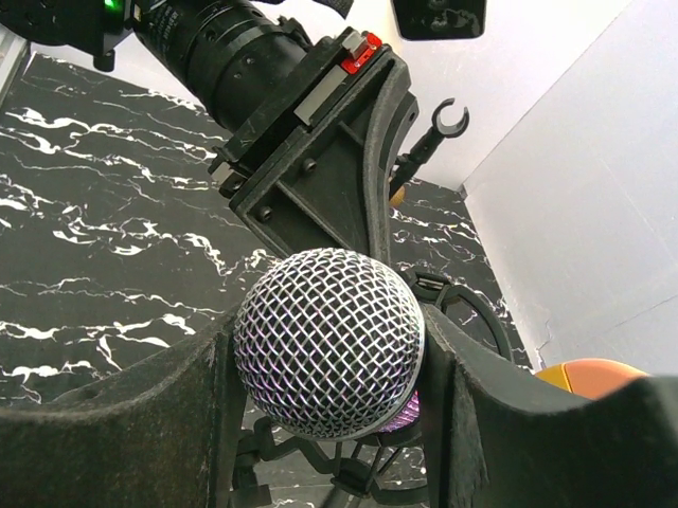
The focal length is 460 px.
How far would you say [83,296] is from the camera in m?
0.419

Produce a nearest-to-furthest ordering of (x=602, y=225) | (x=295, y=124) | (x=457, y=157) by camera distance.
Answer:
1. (x=295, y=124)
2. (x=602, y=225)
3. (x=457, y=157)

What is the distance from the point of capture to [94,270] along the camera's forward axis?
1.439 feet

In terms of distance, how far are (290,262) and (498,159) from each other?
818mm

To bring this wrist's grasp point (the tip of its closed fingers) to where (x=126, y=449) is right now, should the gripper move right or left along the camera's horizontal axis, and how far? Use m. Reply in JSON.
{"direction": "left", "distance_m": 0.030}

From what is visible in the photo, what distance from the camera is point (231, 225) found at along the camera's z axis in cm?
55.6

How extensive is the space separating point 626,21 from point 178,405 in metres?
0.844

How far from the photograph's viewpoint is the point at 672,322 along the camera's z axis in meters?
0.552

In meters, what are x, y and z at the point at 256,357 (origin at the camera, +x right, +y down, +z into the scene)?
(-0.019, 0.024, 0.109)

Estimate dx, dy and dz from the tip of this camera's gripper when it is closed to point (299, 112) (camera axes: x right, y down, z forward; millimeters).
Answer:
(-16, -81, 53)

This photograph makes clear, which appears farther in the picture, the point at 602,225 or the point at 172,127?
the point at 602,225

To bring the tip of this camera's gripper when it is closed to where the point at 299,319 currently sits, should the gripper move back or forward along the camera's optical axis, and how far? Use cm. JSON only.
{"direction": "back", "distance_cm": 4.4}

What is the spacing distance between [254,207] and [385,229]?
0.195ft

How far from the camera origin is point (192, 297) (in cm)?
47.0

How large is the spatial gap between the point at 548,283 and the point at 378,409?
2.246 ft

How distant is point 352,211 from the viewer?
20.8 cm

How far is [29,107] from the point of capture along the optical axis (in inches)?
20.40

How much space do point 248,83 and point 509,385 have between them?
185 mm

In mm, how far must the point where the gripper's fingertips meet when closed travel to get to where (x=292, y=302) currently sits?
44

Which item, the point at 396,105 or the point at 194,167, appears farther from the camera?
the point at 194,167

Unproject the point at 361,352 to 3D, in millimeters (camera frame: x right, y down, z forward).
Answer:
(5, 22, 103)

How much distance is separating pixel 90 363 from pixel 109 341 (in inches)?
0.97

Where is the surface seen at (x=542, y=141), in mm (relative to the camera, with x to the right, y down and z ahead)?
(349, -193, 771)

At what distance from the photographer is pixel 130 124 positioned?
57.7 centimetres

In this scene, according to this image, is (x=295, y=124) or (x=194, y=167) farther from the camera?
(x=194, y=167)

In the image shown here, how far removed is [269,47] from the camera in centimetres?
21.8

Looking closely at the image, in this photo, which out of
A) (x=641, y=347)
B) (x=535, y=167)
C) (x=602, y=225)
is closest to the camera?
(x=641, y=347)
